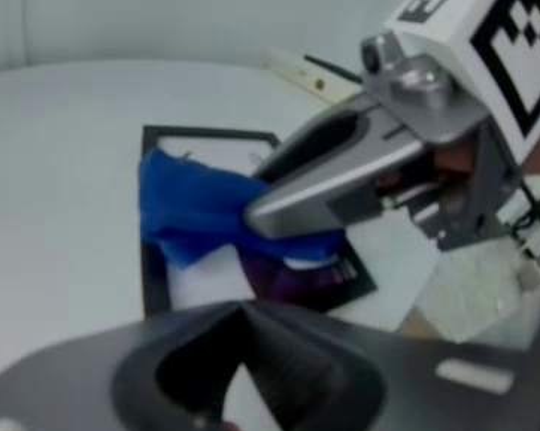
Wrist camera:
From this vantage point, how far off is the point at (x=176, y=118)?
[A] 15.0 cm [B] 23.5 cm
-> [B] 23.5 cm
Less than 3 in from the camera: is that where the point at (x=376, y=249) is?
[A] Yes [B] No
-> [B] No
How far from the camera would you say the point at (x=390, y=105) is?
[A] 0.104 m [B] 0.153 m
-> [A] 0.104 m
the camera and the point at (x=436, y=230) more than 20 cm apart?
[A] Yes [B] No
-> [B] No
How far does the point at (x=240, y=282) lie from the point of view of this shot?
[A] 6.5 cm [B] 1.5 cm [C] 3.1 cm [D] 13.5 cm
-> [D] 13.5 cm
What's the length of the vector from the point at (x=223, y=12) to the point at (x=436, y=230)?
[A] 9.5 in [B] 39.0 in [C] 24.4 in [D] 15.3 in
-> [C] 24.4 in
